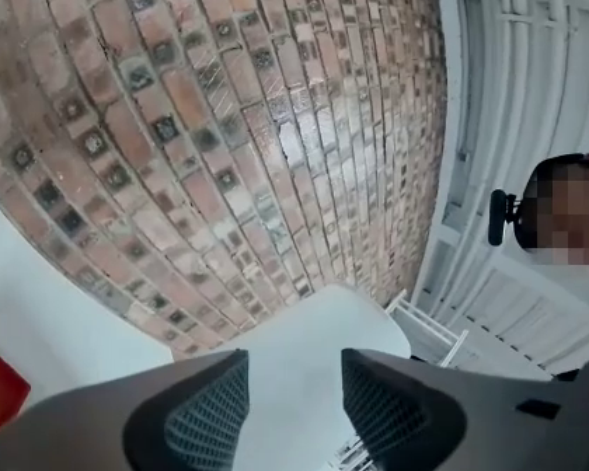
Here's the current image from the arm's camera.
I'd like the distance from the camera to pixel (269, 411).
It's about 12.9 centimeters away.

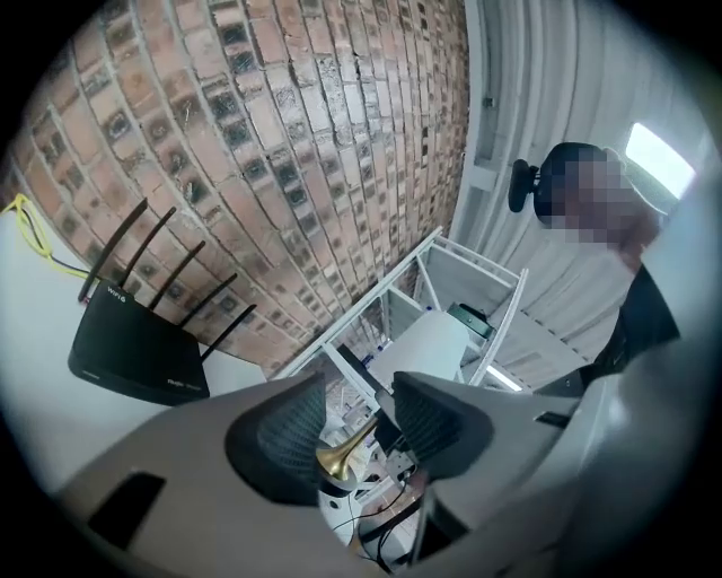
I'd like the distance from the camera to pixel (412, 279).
It's about 135.6 centimeters away.

